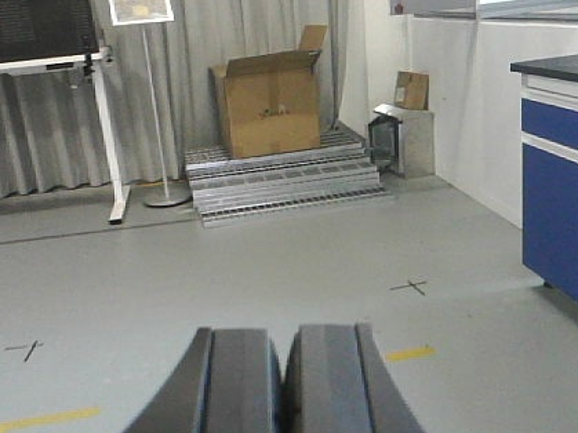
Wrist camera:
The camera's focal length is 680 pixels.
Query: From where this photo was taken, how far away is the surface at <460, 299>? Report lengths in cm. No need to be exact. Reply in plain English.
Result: The camera sees the surface at <460, 299> at a depth of 229cm.
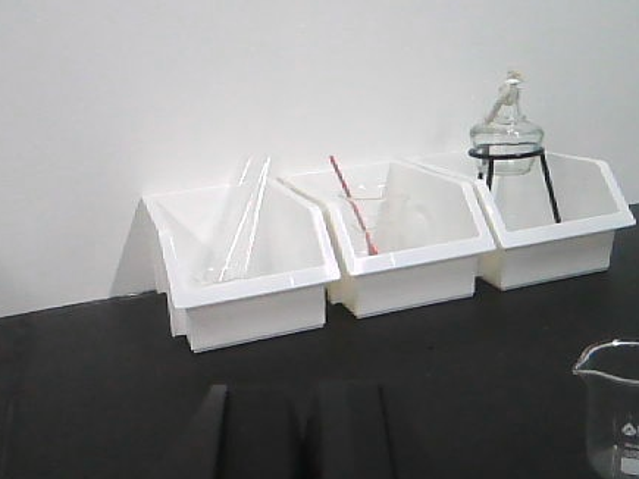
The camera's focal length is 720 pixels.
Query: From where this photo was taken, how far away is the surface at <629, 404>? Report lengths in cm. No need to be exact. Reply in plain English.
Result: The camera sees the surface at <629, 404> at a depth of 41cm.
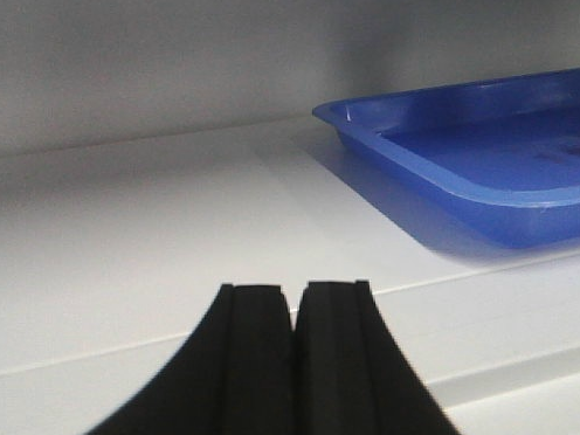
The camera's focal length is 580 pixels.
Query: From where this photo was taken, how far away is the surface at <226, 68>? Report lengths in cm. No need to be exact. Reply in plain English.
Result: The camera sees the surface at <226, 68> at a depth of 54cm.
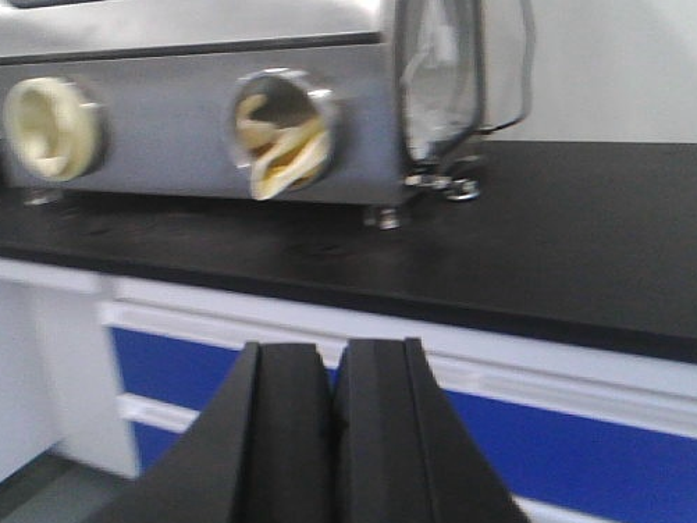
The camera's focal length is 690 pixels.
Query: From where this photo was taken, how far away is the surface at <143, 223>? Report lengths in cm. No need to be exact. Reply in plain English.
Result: The camera sees the surface at <143, 223> at a depth of 95cm.
